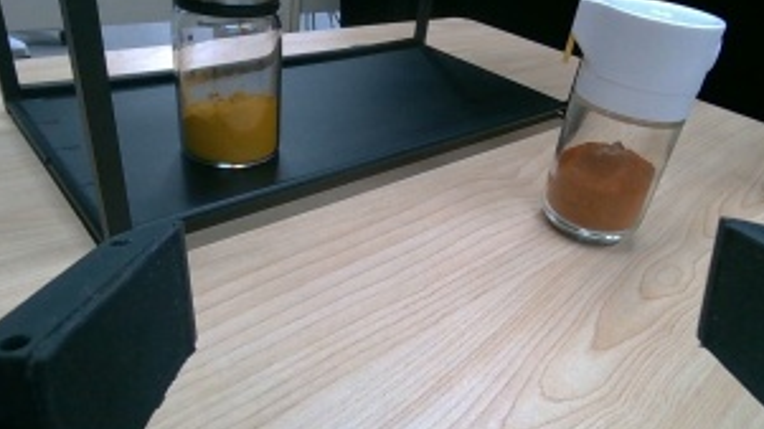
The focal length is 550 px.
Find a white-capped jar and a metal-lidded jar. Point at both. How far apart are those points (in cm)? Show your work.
White-capped jar: at (648, 41), depth ≈ 31.6 cm
Metal-lidded jar: at (227, 24), depth ≈ 33.1 cm
Gap in the image plane ≈ 24.7 cm
Depth gap = 33.1 - 31.6 = 1.5 cm
Straight-line distance = sqrt(gap in the image plane^2 + depth gap^2) = sqrt(24.7^2 + 1.5^2) = 24.7 cm
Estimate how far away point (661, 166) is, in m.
0.363
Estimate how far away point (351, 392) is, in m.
0.246
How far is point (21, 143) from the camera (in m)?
0.392
